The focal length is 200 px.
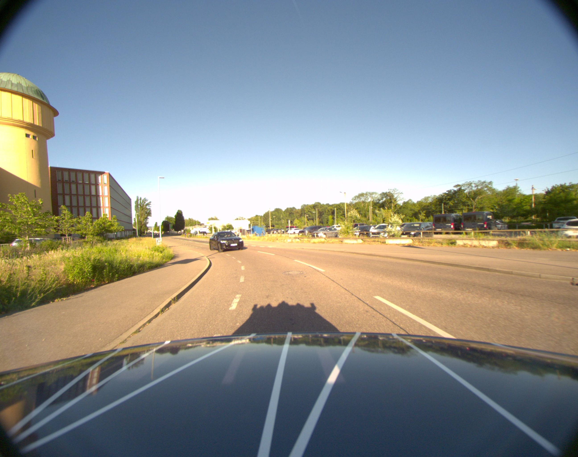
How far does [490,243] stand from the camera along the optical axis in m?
10.8

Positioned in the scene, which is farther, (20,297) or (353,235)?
(353,235)

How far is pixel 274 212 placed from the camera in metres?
31.7

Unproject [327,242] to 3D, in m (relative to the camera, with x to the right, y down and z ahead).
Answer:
(3.64, 1.09, 19.59)

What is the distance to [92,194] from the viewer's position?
199 feet

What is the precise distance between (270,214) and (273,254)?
5245 centimetres

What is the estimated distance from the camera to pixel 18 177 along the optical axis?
43415 millimetres

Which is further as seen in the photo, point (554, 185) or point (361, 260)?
point (554, 185)

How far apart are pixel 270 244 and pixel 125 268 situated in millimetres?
17747

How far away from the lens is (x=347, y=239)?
18163 millimetres

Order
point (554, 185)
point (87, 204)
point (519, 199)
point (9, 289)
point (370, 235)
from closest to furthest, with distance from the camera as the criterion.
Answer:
point (9, 289), point (370, 235), point (519, 199), point (87, 204), point (554, 185)

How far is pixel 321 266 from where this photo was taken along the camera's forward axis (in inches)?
352

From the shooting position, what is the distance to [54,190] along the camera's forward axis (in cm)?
5635

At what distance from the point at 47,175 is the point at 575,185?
543 ft

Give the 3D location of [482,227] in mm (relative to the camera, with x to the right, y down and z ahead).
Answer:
(19518, -280, 20541)

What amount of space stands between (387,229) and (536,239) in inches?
332

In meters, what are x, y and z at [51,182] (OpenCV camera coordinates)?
(-57.67, -11.72, 48.97)

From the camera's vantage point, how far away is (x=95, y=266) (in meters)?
6.08

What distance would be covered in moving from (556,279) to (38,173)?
77005mm

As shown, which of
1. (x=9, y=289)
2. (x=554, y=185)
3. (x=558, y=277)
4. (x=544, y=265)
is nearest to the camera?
(x=9, y=289)

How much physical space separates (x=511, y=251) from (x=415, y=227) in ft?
26.5

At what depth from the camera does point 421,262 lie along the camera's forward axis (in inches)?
336

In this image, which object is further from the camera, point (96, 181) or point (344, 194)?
point (96, 181)
